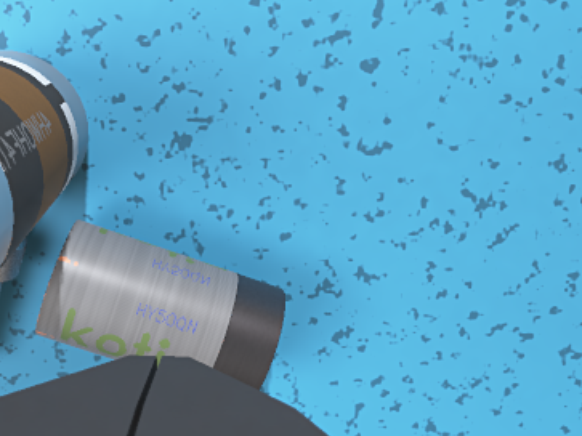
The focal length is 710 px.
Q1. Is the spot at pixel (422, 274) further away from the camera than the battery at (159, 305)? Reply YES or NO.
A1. YES

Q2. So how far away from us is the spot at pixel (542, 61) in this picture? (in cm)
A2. 19.9 cm

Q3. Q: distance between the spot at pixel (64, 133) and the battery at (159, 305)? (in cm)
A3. 4.9 cm

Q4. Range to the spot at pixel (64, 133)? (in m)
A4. 0.167 m

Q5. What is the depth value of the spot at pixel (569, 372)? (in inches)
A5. 9.1 in

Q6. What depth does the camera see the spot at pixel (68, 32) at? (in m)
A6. 0.185 m

